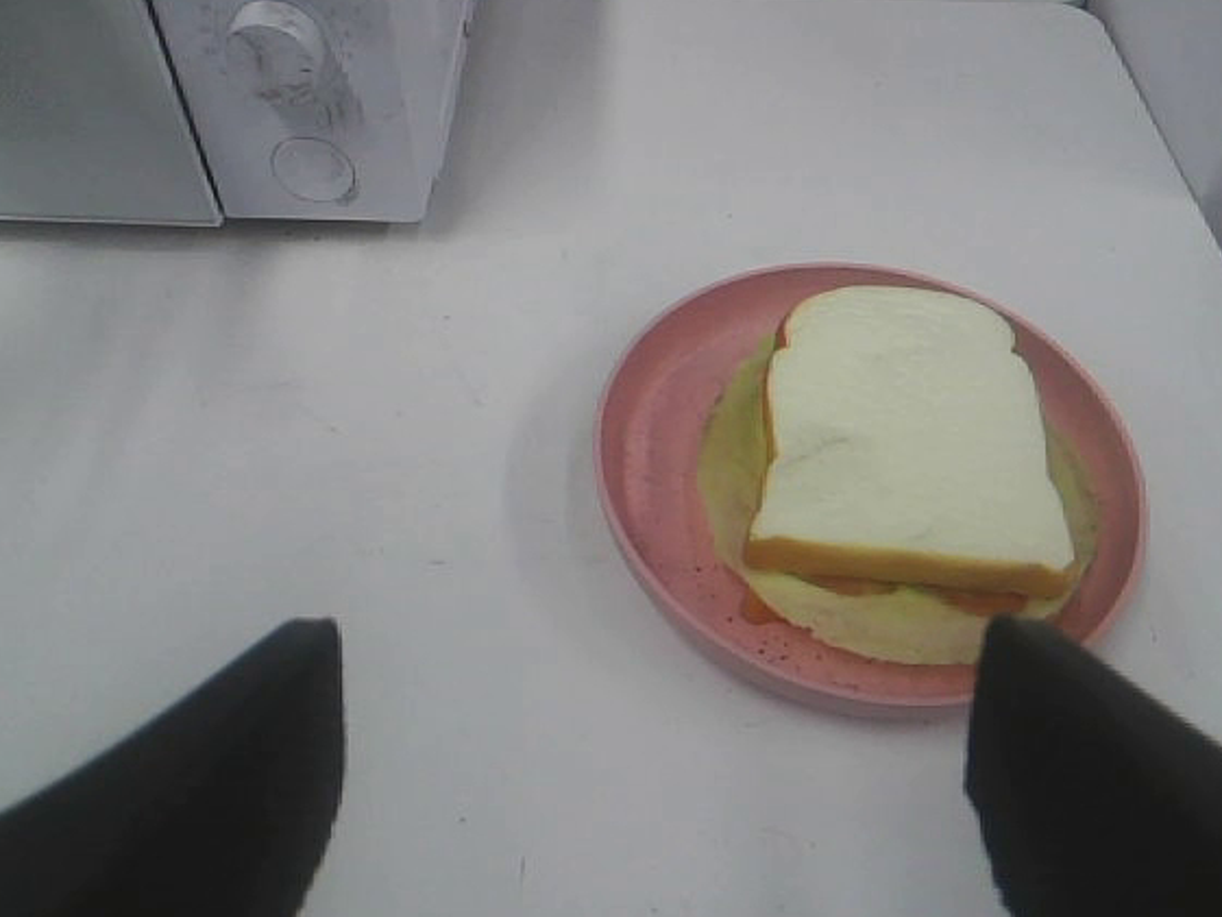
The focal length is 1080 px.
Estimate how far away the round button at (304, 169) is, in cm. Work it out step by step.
Physical size ≈ 3.6 cm
Edge pixels: (273, 169), (353, 169)
Size in pixels = 353 − 273 = 80 px
Distance from the camera = focal length × physical size / size in pixels = 1080 × 3.6 / 80 = 48.6 cm
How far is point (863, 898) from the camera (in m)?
0.339
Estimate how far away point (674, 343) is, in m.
0.464
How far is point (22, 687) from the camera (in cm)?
37.6
